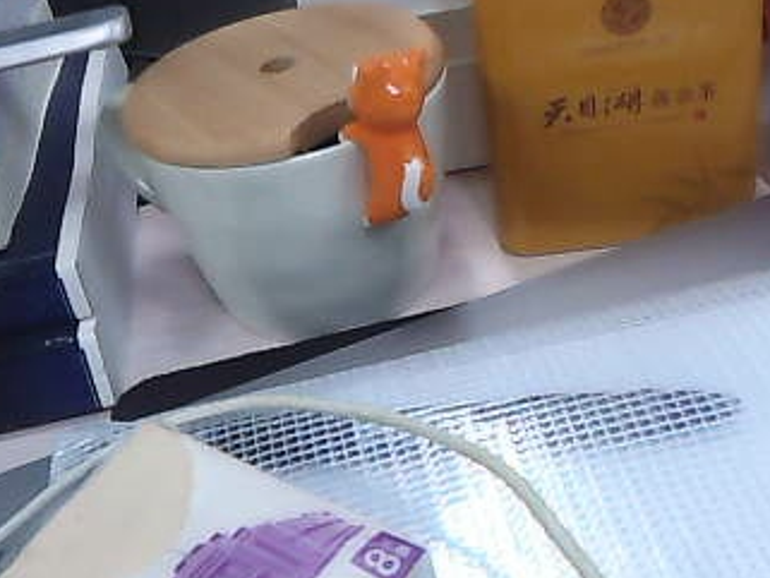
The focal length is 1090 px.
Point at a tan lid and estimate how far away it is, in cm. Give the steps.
Position in the image: (255, 89)
Edge pixels: (128, 134), (433, 32)
Span in pixels = √((433 − 128)² + (134 − 32)²) = 322 px
Real span ≈ 10.0 cm
Depth = focal length × real span ÷ span in pixels = 1090 × 10.0 ÷ 322 = 33.9 cm
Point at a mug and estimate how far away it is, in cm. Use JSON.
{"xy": [286, 250], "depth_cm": 32.9}
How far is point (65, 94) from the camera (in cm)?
42.8
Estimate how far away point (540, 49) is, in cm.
33.4
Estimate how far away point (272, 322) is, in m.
0.358
